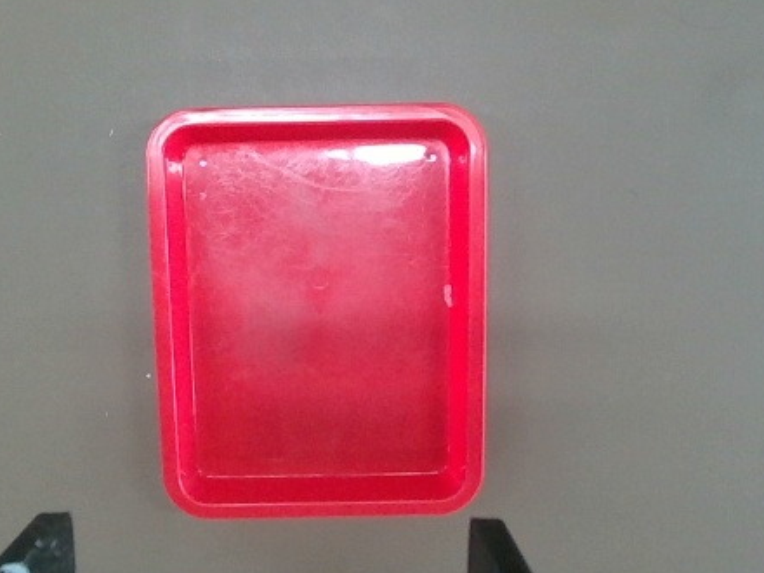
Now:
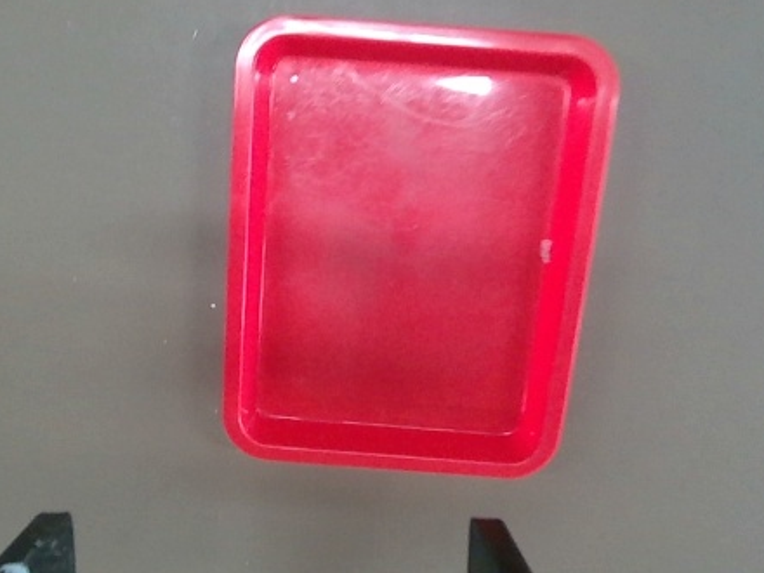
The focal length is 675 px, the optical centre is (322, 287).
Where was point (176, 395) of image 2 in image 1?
[120, 464]
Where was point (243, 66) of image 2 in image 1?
[153, 156]
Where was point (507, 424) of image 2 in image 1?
[435, 462]
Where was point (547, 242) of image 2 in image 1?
[448, 287]
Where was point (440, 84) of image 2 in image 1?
[333, 155]
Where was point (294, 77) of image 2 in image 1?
[202, 161]
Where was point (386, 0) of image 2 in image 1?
[276, 88]
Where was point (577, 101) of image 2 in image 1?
[455, 159]
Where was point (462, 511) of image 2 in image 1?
[405, 553]
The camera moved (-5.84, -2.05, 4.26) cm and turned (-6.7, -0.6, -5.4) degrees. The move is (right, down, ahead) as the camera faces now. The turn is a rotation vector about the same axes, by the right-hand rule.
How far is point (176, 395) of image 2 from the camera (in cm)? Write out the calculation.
In image 1: (120, 464)
Lens distortion: small
With the camera's turn undone = (120, 464) rotated by (6.7, 0.6, 5.4) degrees = (120, 363)
Shift in x = 120 - 176 = -56 px
Pixels from centre = 120 - 322 = -202 px
Depth = (focal length · move right - pixels from centre · move ahead) / shift = (675 · (-5.84) - (-202) · 4.26) / (-56) = (-3942 - (-860.52)) / (-56) = -3081.48 / (-56) = 55.0 cm
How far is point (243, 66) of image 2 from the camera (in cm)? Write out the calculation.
In image 1: (153, 156)
Lens distortion: small
With the camera's turn undone = (153, 156) rotated by (6.7, 0.6, 5.4) degrees = (172, 57)
Shift in x = 172 - 243 = -71 px
Pixels from centre = 172 - 322 = -150 px
Depth = (focal length · move right - pixels from centre · move ahead) / shift = (675 · (-5.84) - (-150) · 4.26) / (-71) = (-3942 - (-639)) / (-71) = -3303 / (-71) = 46.5 cm
